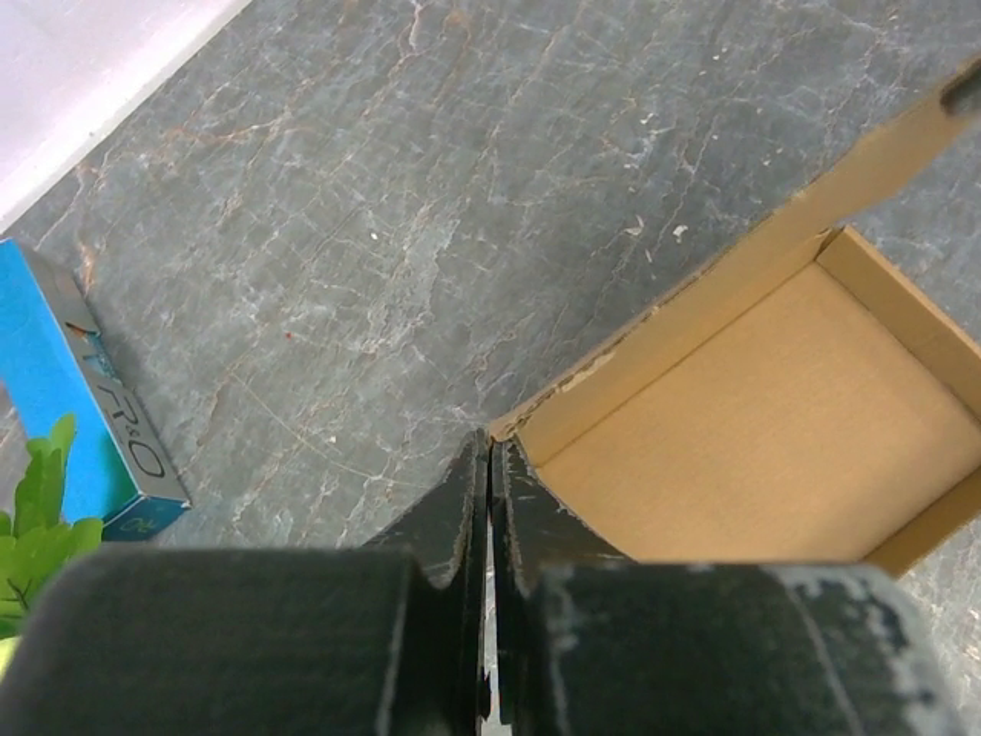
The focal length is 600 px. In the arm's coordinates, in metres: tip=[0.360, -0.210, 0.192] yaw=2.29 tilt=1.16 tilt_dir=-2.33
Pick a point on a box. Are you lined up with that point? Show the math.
Box: at (55, 368)
Where the gripper would land if it went straight down: (559, 499)
Offset right in the picture ~ -0.266 m
Offset up in the picture ~ 0.070 m
Picture right, in the arm's axes = (cos(yaw), sin(yaw)) = (cos(2.29), sin(2.29)) = (-0.659, 0.752)
Picture up, in the arm's axes = (-sin(yaw), cos(yaw)) = (-0.752, -0.659)
Move = offset right * picture right + offset up * picture up = -0.266 * (-0.659, 0.752) + 0.070 * (-0.752, -0.659) = (0.123, -0.246) m
Target = tip + move = (0.360, -0.210) + (0.123, -0.246) = (0.483, -0.456) m
Length of the move = sqrt(0.123**2 + (-0.246)**2) = 0.275 m
Lined up (within 0.02 m)? 0.275 >= 0.02, so no
